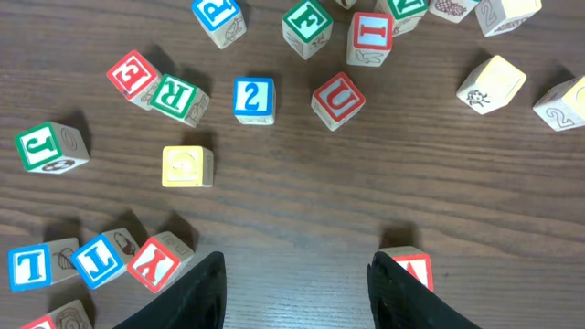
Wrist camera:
In a Cartesian frame with y pointing up over the image, would subtracting the y of the blue-framed cube at [29, 259] from the y of the yellow cube at [187, 160] give a negative or positive number?
Positive.

Sweeping upward from the bottom border of the picture, would the blue-lettered block at [254, 90] be reached after the blue-framed cube at [29, 259]?
Yes.

The arm nudges the yellow cube at [187, 160] directly toward the blue-framed cube at [29, 259]. In which image direction does the yellow cube at [187, 160] move, right or left?
Left.

In a coordinate system for this image where y increases upward, would the yellow cube at [187, 160] get a lower y value than the blue-lettered block at [254, 90]?
Yes.

If the blue-lettered block at [254, 90] tows the blue-framed cube at [29, 259] behind it, which way is the pair heading in the image, left or right?
Right.

